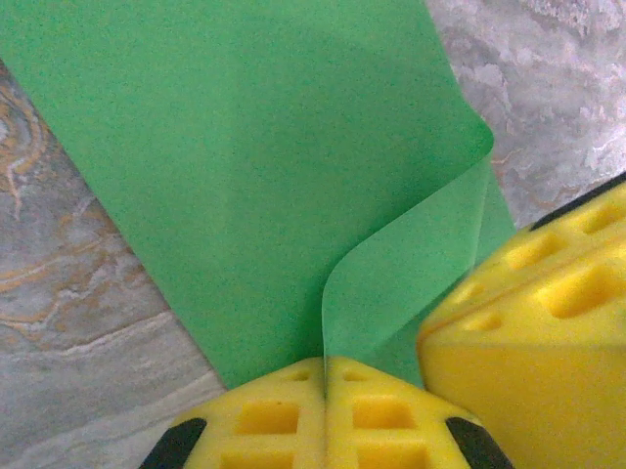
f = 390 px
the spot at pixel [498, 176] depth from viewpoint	12cm
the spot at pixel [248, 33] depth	9cm
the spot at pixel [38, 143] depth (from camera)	7cm
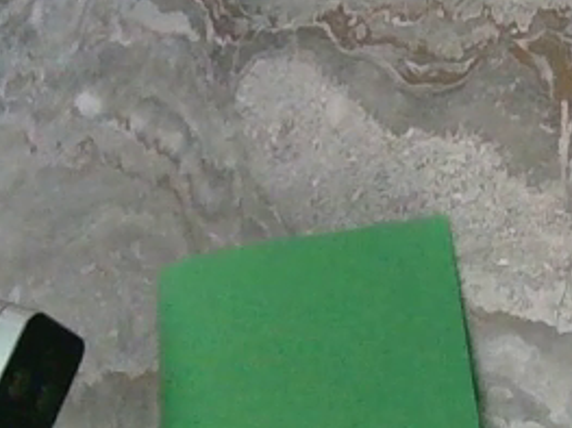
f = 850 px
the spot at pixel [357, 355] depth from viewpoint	26cm
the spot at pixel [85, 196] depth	45cm
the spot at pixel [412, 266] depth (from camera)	25cm
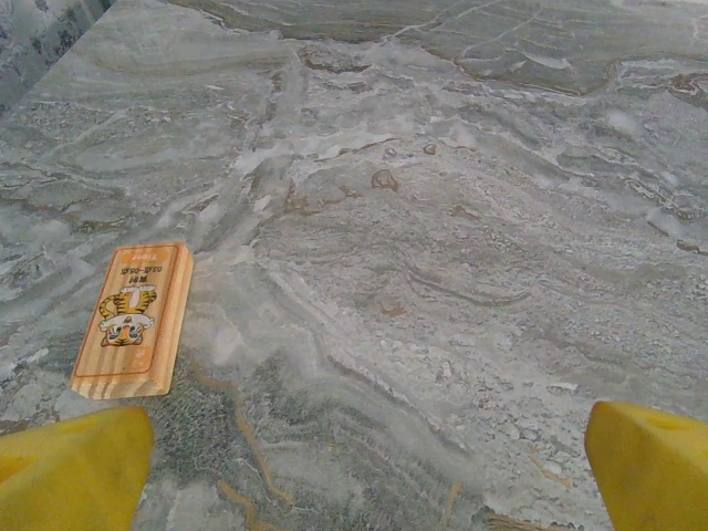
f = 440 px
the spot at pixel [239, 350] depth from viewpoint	17cm
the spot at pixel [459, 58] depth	29cm
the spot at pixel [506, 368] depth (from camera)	16cm
